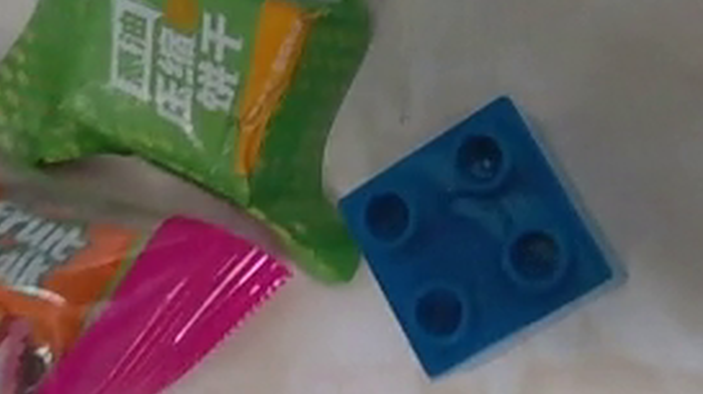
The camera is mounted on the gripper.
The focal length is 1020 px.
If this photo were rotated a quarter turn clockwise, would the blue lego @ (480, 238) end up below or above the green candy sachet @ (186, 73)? Below
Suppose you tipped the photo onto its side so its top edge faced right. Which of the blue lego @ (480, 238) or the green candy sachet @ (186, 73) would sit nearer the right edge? The green candy sachet
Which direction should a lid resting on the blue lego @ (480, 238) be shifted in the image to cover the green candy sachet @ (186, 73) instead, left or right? Left
